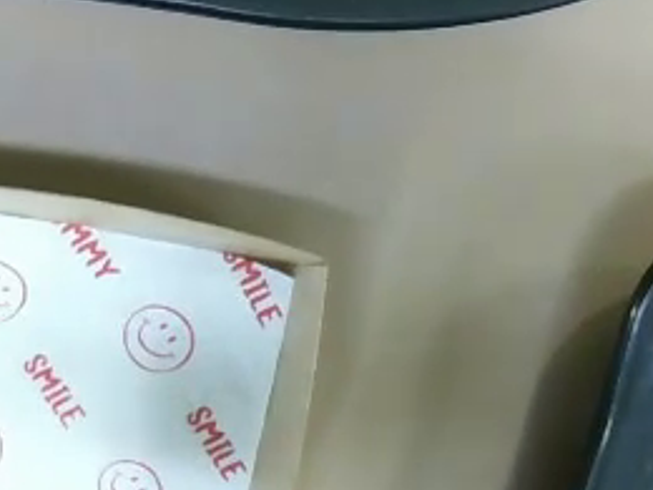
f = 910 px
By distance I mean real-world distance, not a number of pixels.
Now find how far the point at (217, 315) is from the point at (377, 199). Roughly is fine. 5cm.
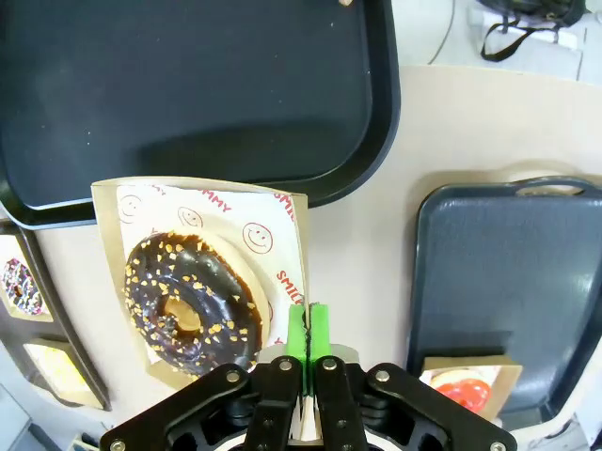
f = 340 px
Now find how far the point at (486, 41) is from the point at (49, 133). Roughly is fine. 47cm.
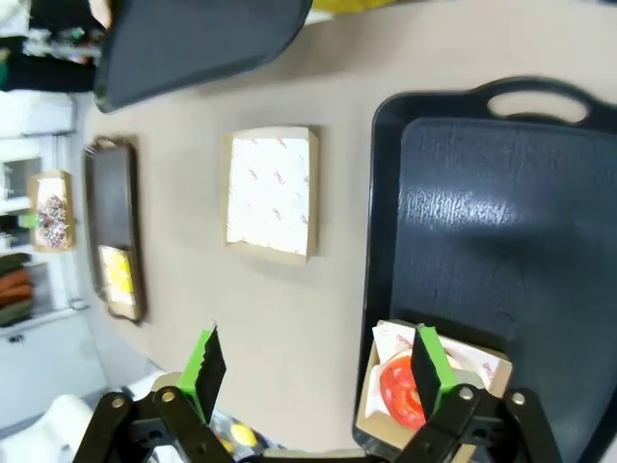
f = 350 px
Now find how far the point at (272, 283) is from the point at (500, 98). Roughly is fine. 33cm.
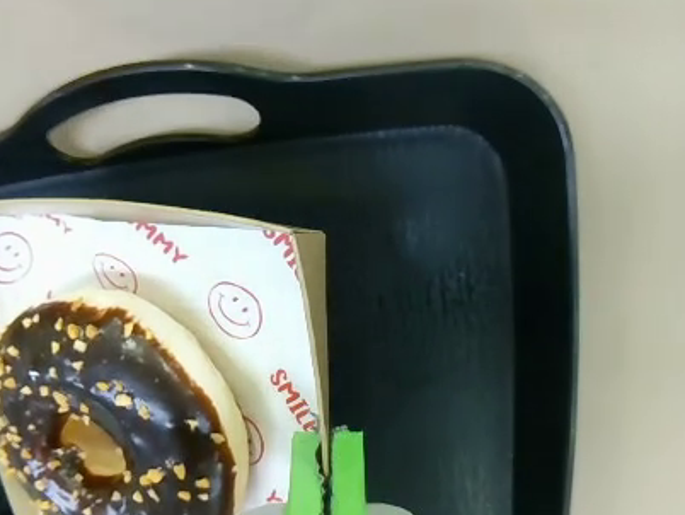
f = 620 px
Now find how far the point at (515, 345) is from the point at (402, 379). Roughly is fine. 4cm.
